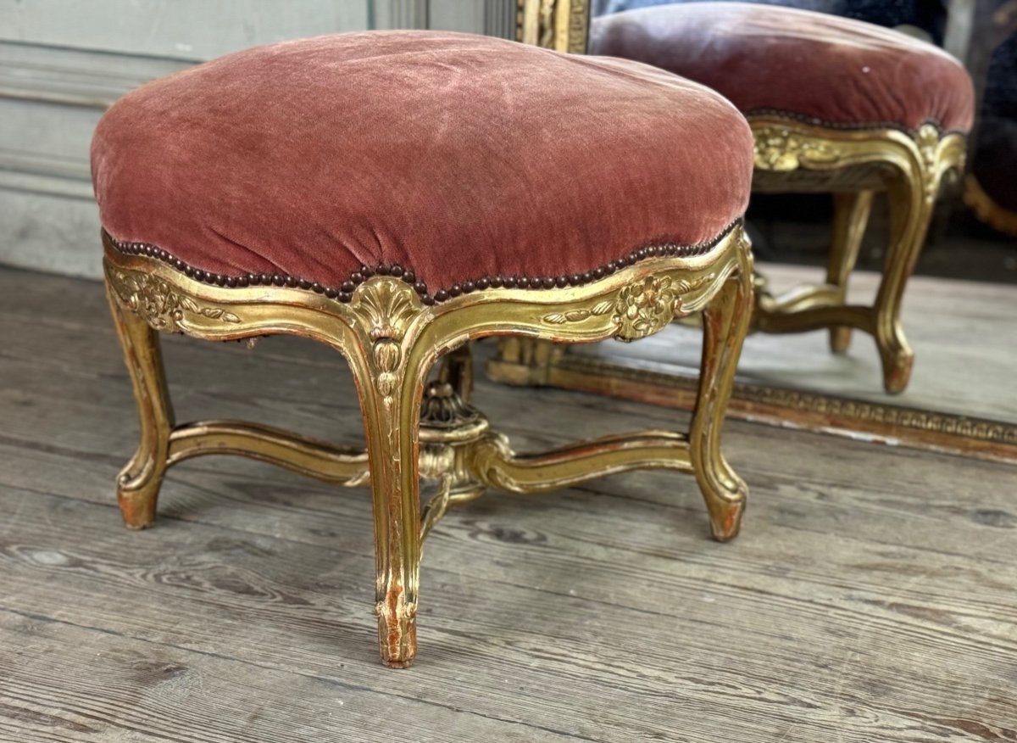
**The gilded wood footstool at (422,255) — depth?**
The depth is 59.0 inches.

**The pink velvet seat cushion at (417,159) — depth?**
The depth is 58.4 inches.

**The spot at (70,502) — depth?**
The depth is 77.2 inches.

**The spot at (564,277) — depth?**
The depth is 61.5 inches.

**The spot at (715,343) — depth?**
The depth is 71.5 inches.

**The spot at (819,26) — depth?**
The depth is 81.9 inches.

